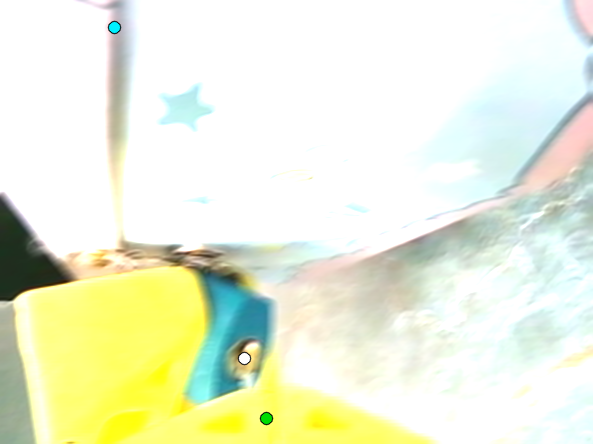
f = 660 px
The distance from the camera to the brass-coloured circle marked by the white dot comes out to 13.0 cm.
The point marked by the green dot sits 8.2 cm from the camera.
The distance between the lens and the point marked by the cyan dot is 7.3 cm.
